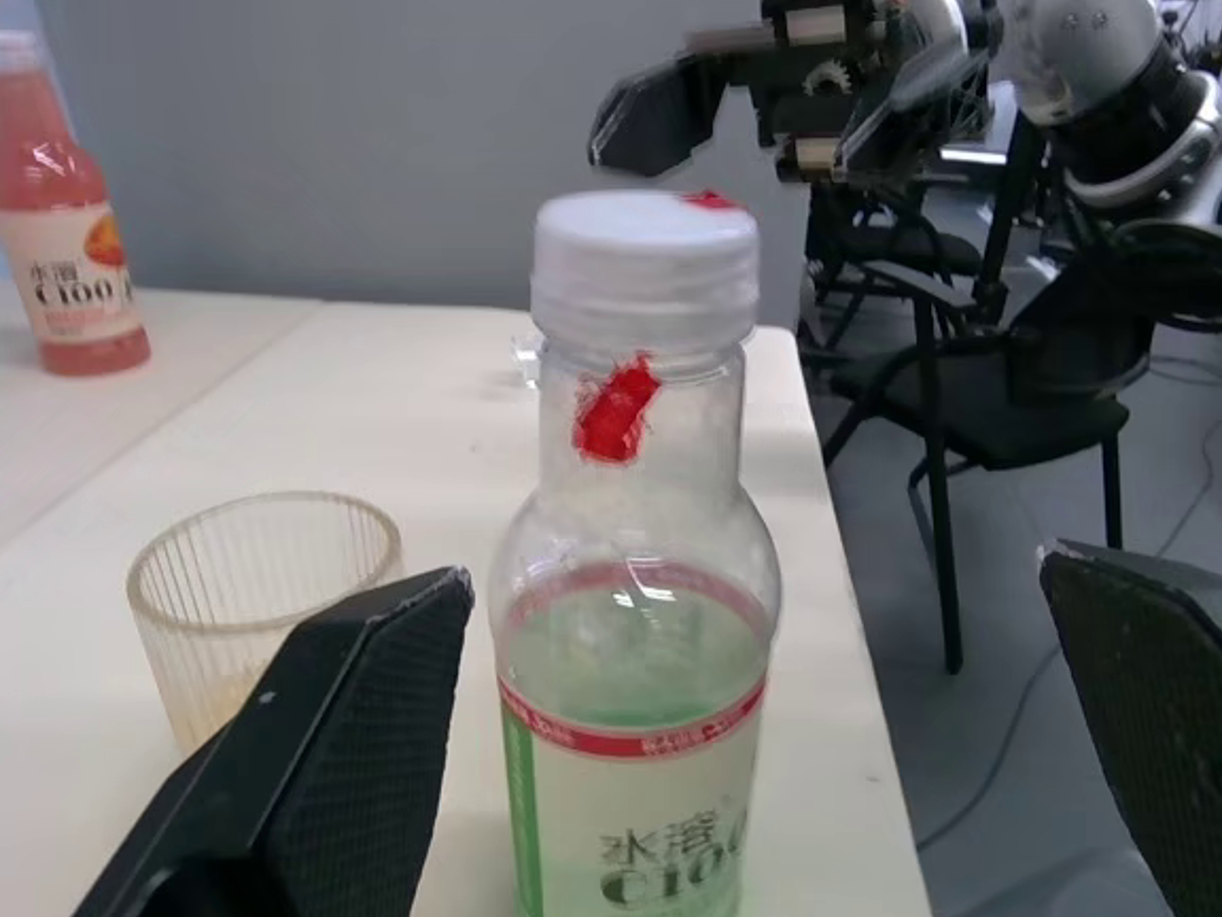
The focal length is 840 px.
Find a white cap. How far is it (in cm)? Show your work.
Pixel: (639, 270)
Edges: (535, 267), (756, 274)
Span in pixels = sqrt((756 - 535)^2 + (274 - 267)^2) = 221 px
Physical span: about 3.8 cm
Depth = focal length * physical span / span in pixels = 840 * 3.8 / 221 = 14.4 cm
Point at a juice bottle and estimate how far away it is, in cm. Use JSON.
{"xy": [58, 230], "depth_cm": 50.3}
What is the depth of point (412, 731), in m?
0.08
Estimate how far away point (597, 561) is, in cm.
17.1
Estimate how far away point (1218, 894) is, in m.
0.07
